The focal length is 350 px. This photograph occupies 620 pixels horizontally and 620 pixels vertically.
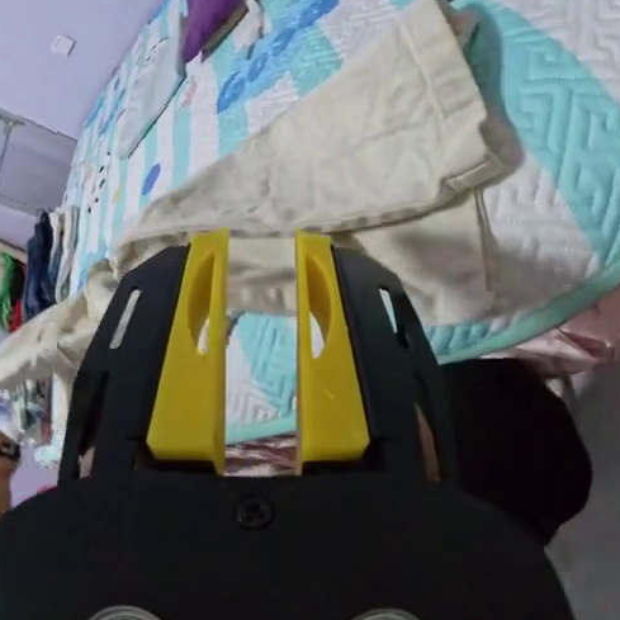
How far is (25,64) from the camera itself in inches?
38.45

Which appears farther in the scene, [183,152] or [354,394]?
[183,152]

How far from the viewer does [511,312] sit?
0.586 feet

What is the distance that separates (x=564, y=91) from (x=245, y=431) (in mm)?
337

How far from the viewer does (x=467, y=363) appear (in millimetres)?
208

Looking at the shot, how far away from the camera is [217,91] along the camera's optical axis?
42.5 centimetres

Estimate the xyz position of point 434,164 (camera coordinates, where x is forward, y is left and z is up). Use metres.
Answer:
(0.169, -0.066, 0.072)

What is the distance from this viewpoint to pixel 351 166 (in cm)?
20.2

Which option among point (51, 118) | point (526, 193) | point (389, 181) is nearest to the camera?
point (526, 193)

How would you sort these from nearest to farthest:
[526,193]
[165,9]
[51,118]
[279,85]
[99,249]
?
1. [526,193]
2. [279,85]
3. [99,249]
4. [165,9]
5. [51,118]

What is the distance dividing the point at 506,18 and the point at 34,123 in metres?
2.03

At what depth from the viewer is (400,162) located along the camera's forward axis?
0.598 ft

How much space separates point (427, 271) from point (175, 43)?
72.4cm

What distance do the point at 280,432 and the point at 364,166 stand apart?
216 mm

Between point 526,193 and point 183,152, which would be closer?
point 526,193

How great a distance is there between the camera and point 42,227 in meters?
0.86

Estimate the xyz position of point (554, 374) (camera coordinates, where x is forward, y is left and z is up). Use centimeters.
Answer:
(22.7, -17.5, -5.3)

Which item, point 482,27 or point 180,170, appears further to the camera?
point 180,170

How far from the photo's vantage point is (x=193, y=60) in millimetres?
506

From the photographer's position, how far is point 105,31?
38.83 inches

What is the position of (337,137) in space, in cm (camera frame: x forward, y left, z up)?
(20.4, -2.0, 10.6)

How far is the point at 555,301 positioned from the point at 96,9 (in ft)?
5.45

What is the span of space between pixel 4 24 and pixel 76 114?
23.24 inches
